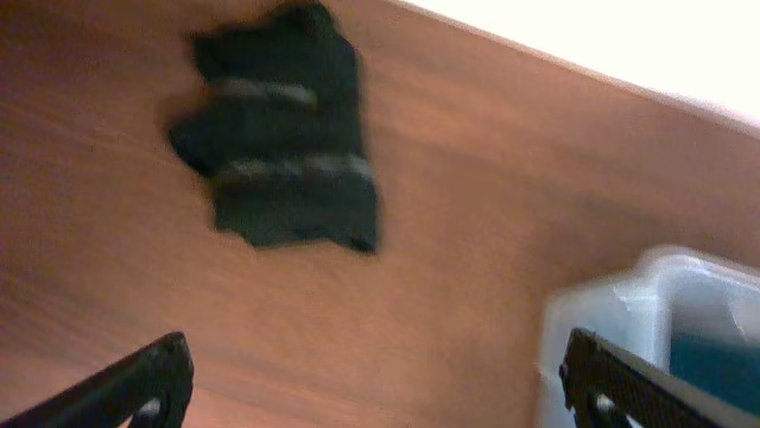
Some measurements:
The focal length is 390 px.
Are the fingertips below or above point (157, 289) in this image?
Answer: Below
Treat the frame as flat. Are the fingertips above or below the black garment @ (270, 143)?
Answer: Below
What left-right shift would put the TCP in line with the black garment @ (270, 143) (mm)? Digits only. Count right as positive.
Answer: -90
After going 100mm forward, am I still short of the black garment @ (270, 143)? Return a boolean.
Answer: True
